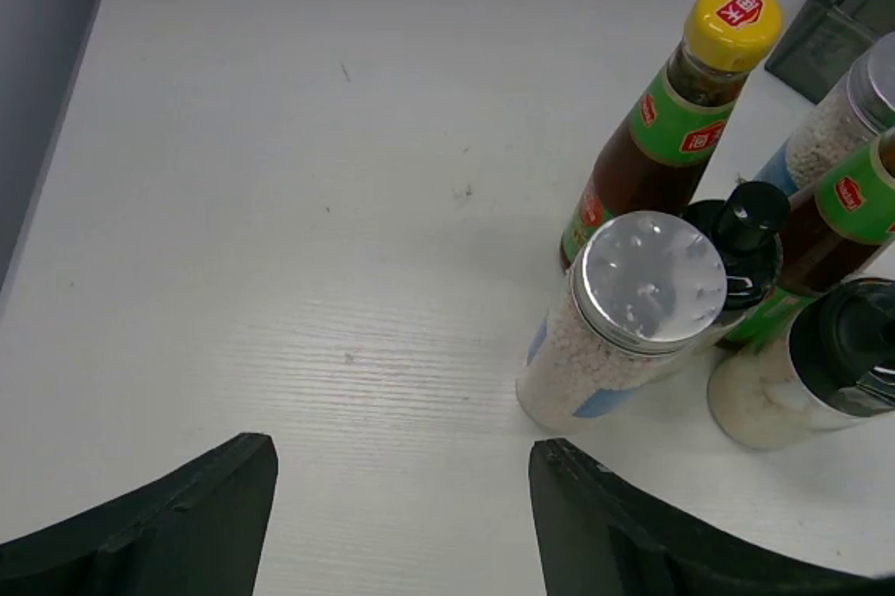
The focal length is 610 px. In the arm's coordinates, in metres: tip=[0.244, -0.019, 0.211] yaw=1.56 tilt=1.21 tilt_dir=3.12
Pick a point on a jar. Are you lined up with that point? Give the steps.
Jar: pixel (846, 365)
Where the gripper would land if it went straight down: (403, 526)
Gap right in the picture: about 0.194 m
Gap up in the picture: about 0.060 m
Picture right, in the arm's axes = (cos(yaw), sin(yaw)) = (cos(1.56), sin(1.56)) = (0.011, 1.000)
Picture up, in the arm's axes = (-sin(yaw), cos(yaw)) = (-1.000, 0.011)
Move = gap right * picture right + gap up * picture up = 0.194 * (0.011, 1.000) + 0.060 * (-1.000, 0.011) = (-0.058, 0.195) m
Target = tip + move = (0.244, -0.019) + (-0.058, 0.195) = (0.186, 0.176) m
Distance to move = sqrt((-0.058)^2 + 0.195^2) = 0.203 m
Lined up (within 0.02 m)? 0.203 >= 0.02, so no
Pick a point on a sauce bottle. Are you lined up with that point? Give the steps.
Sauce bottle: pixel (676, 124)
Where the gripper would land if it went straight down: (403, 526)
Gap right in the picture: about 0.113 m
Gap up in the picture: about 0.152 m
Picture right, in the arm's axes = (cos(yaw), sin(yaw)) = (cos(1.56), sin(1.56)) = (0.011, 1.000)
Picture up, in the arm's axes = (-sin(yaw), cos(yaw)) = (-1.000, 0.011)
Move = gap right * picture right + gap up * picture up = 0.113 * (0.011, 1.000) + 0.152 * (-1.000, 0.011) = (-0.151, 0.115) m
Target = tip + move = (0.244, -0.019) + (-0.151, 0.115) = (0.093, 0.096) m
Distance to move = sqrt((-0.151)^2 + 0.115^2) = 0.190 m
Lined up (within 0.02 m)? 0.190 >= 0.02, so no
